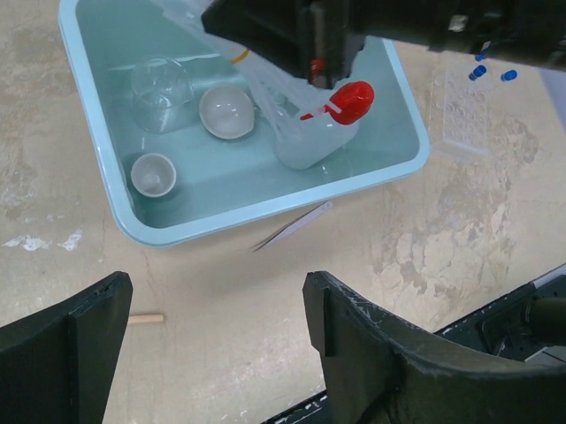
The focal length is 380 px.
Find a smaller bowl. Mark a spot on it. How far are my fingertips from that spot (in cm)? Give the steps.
Where the fingertips would meet: pixel (222, 280), depth ≈ 14.8 cm
Smaller bowl: pixel (152, 171), depth ≈ 38.6 cm
Forward = object depth − fingertip depth = 38.6 − 14.8 = 23.8 cm
Right of the fingertips ≈ -8.4 cm
Down from the fingertips ≈ -7.0 cm
Straight-line distance = √(forward² + right² + down²) = √(23.8² + (-8.4)² + (-7.0)²) = 26.2 cm
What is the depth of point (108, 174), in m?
0.266
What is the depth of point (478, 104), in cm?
55.5
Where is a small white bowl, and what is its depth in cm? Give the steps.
Position in the image: (227, 110)
Opposite edges: (199, 112), (254, 112)
Apparent span = 254 − 199 = 55 px
Actual span ≈ 6.4 cm
Distance from the camera = focal length × actual span ÷ apparent span = 380 × 6.4 ÷ 55 = 44.2 cm
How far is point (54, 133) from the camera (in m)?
0.399
